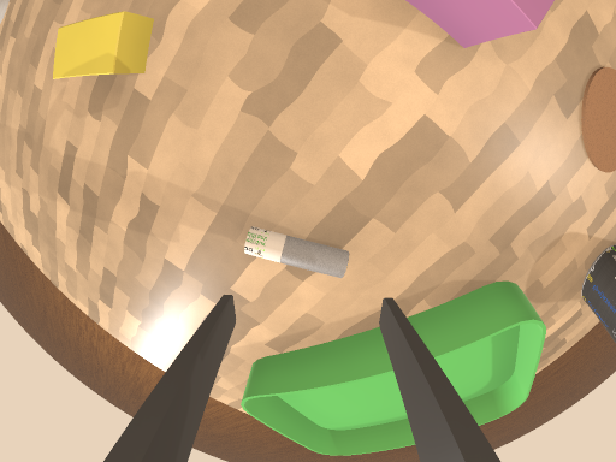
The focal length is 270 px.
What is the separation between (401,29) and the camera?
0.359ft

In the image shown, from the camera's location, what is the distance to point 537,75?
104 mm

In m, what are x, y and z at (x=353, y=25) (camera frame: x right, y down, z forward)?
(0.024, -0.109, 0.112)

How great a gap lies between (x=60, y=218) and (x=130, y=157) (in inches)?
5.63

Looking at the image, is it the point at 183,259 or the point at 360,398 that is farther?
the point at 360,398

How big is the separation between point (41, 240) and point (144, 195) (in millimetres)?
225

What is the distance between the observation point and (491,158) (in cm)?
13.6

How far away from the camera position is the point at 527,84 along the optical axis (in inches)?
4.29

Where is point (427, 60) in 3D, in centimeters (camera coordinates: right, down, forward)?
(6.6, -9.3, 11.6)

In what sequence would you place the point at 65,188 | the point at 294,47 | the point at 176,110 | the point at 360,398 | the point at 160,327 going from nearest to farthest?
the point at 294,47 < the point at 176,110 < the point at 65,188 < the point at 160,327 < the point at 360,398

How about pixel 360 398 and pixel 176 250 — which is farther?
pixel 360 398

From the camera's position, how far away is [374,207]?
16.1cm

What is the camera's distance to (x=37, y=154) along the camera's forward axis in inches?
6.46

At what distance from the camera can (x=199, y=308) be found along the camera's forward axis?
0.224m

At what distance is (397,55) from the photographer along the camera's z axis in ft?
0.385

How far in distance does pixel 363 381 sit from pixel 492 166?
238mm

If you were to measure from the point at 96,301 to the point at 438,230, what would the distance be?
0.369 m
